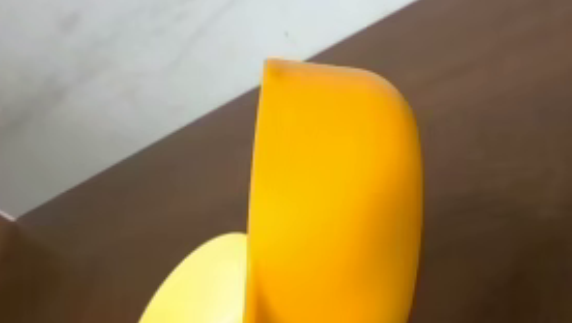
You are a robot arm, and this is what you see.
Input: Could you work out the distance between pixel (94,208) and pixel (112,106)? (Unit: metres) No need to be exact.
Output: About 0.15 m apart.
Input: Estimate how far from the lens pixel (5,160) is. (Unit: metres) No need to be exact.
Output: Roughly 0.96 m.
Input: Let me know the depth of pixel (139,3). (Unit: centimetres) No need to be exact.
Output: Roughly 66 cm from the viewpoint.
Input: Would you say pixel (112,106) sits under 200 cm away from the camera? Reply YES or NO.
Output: YES.
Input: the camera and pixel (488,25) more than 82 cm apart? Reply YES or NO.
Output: NO.
